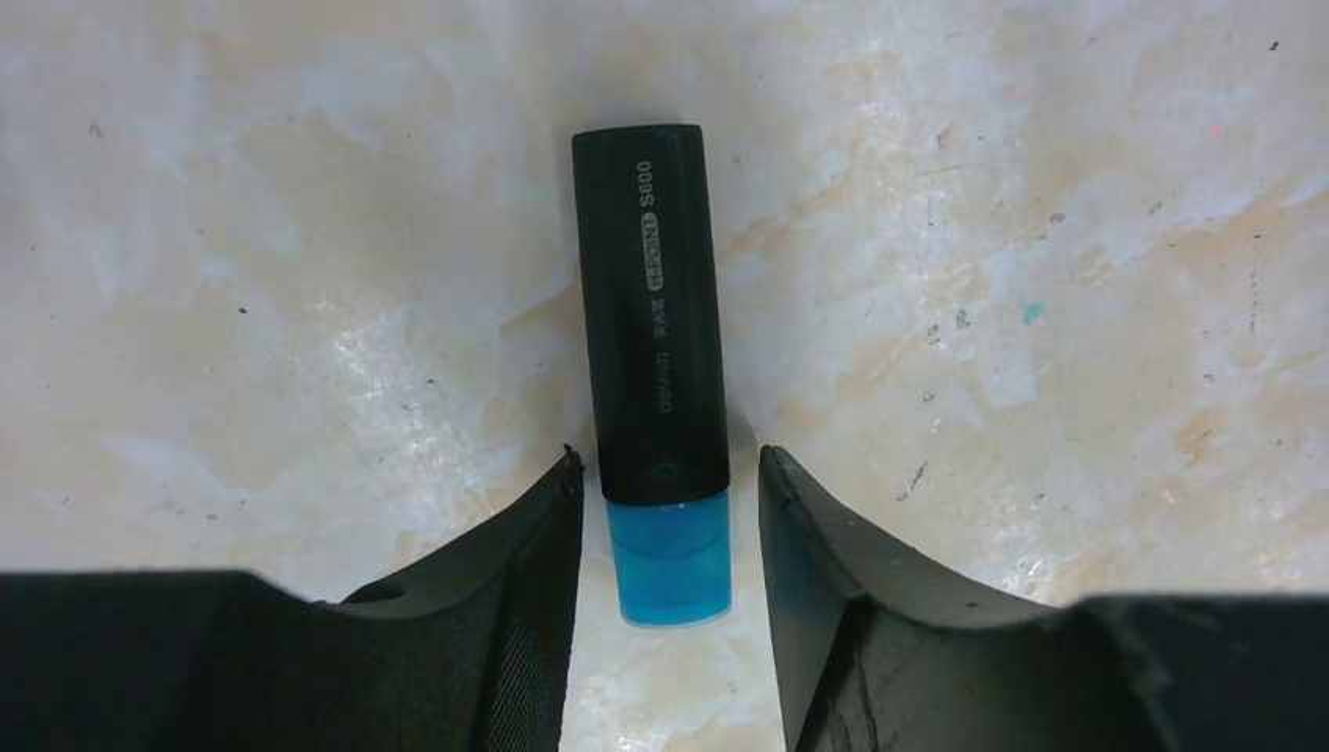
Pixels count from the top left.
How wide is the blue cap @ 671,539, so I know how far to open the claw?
Roughly 2.5cm.
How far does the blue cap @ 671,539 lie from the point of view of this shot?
Roughly 14.1cm.
